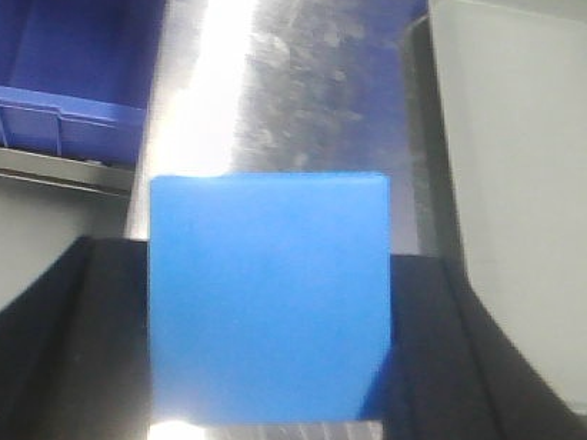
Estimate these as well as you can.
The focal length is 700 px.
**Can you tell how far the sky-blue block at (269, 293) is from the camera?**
approximately 9.9 cm

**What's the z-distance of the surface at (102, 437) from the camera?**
approximately 7.9 cm

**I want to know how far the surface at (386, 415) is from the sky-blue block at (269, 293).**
approximately 2.2 cm

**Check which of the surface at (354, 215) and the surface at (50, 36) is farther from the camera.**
the surface at (50, 36)

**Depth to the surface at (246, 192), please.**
approximately 9.7 cm

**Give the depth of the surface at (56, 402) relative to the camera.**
approximately 8.2 cm

